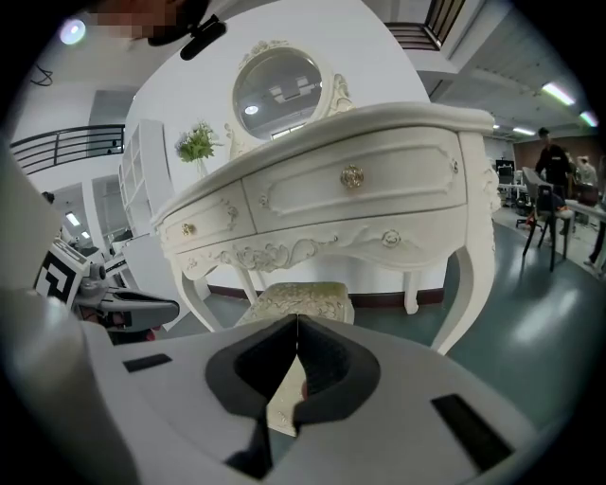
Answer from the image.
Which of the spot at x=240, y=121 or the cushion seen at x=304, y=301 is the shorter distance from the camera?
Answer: The cushion seen at x=304, y=301 sits closer.
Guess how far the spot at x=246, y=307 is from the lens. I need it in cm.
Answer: 104.8 cm or so.
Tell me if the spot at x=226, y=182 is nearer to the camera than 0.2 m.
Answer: no
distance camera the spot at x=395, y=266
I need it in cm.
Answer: Maybe 20.1 cm.
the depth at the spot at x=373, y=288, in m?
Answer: It's about 0.698 m away.
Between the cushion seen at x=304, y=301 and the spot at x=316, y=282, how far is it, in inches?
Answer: They're about 3.4 in apart.
